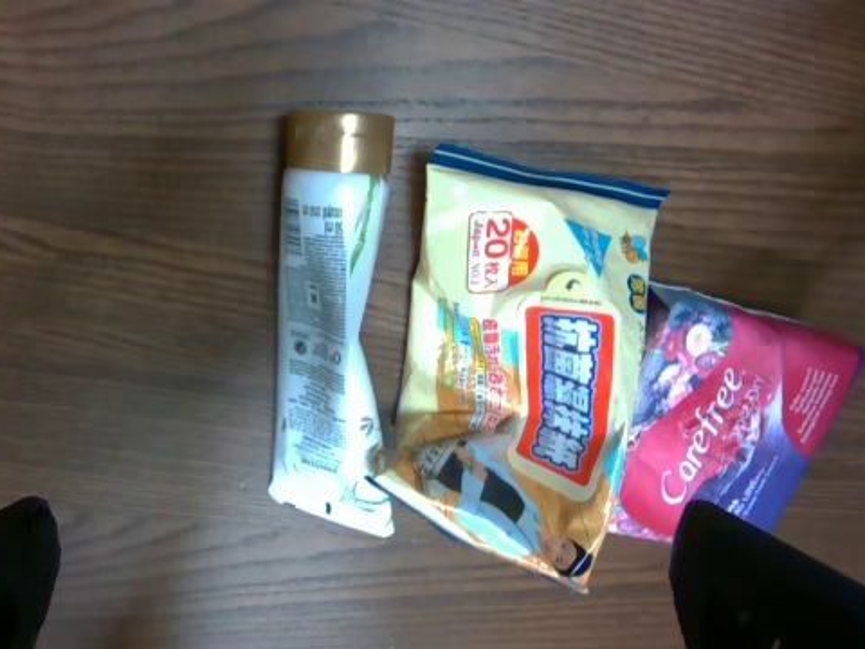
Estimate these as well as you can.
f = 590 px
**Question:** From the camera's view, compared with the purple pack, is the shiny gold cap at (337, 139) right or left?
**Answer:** left

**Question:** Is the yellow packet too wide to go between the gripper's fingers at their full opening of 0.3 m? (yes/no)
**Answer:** no

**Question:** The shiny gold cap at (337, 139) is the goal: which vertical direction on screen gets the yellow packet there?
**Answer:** up

